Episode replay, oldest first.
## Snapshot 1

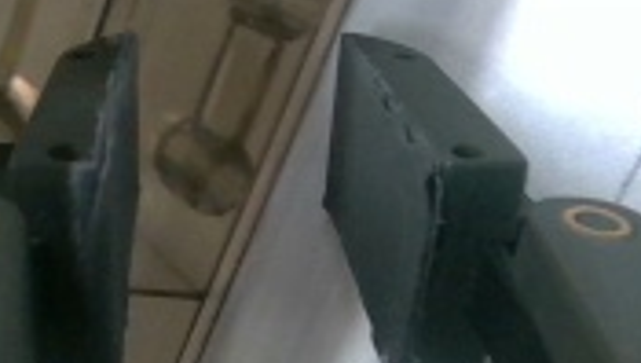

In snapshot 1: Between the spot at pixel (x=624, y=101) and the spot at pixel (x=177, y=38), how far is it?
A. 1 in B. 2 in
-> B
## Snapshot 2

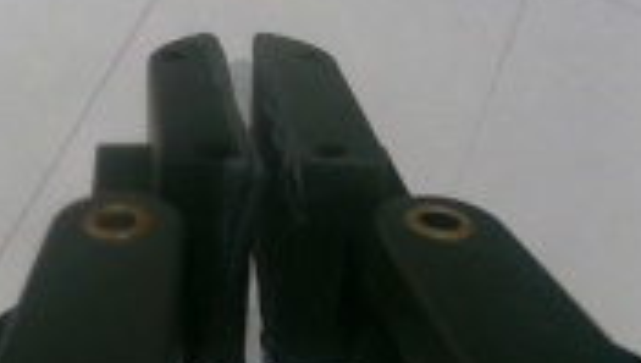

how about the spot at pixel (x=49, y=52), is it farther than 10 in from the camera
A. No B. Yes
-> A
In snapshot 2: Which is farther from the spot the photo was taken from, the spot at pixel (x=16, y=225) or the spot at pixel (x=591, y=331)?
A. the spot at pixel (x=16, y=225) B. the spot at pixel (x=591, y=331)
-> A
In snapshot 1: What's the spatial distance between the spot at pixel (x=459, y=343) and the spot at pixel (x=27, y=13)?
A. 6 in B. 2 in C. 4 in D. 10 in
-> B
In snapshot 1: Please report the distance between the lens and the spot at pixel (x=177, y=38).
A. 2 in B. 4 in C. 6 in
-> B
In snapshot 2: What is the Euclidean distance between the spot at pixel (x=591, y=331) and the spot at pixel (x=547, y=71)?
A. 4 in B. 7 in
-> B
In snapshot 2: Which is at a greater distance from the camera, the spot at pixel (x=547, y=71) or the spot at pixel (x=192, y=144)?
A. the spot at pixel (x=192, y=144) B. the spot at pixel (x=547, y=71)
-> B
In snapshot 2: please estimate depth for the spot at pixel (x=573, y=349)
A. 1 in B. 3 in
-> B
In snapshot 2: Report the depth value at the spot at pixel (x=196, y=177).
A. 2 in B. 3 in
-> B
